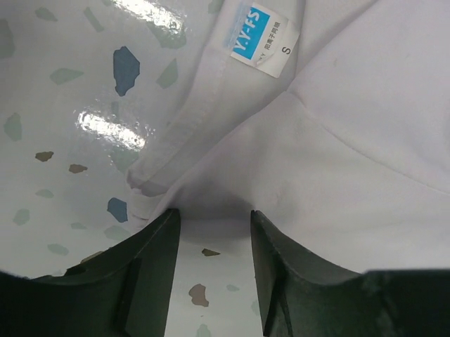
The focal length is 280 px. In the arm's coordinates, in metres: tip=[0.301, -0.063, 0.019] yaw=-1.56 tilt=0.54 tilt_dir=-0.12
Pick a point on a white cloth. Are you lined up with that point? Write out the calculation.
White cloth: pixel (342, 161)
Spot straight below the gripper: (214, 211)
Offset right in the picture ~ 0.070 m
Offset up in the picture ~ 0.029 m
Picture right, in the arm's axes = (cos(yaw), sin(yaw)) = (cos(-1.56), sin(-1.56)) = (0.011, -1.000)
Picture up, in the arm's axes = (-sin(yaw), cos(yaw)) = (1.000, 0.011)
Move = offset right * picture right + offset up * picture up = 0.070 * (0.011, -1.000) + 0.029 * (1.000, 0.011) = (0.030, -0.070) m
Goal = tip + move = (0.301, -0.063) + (0.030, -0.070) = (0.331, -0.133) m
Distance to move = sqrt(0.030**2 + (-0.070)**2) = 0.076 m
Lined up (within 0.02 m)? 0.076 >= 0.02, so no
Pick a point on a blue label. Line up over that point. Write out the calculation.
Blue label: pixel (256, 20)
Spot straight below the gripper: (214, 211)
Offset right in the picture ~ 0.021 m
Offset up in the picture ~ 0.097 m
Picture right, in the arm's axes = (cos(yaw), sin(yaw)) = (cos(-1.56), sin(-1.56)) = (0.011, -1.000)
Picture up, in the arm's axes = (-sin(yaw), cos(yaw)) = (1.000, 0.011)
Move = offset right * picture right + offset up * picture up = 0.021 * (0.011, -1.000) + 0.097 * (1.000, 0.011) = (0.097, -0.020) m
Goal = tip + move = (0.301, -0.063) + (0.097, -0.020) = (0.398, -0.083) m
Distance to move = sqrt(0.097**2 + (-0.020)**2) = 0.099 m
Lined up before the move (within 0.02 m)? 0.099 >= 0.02, so no
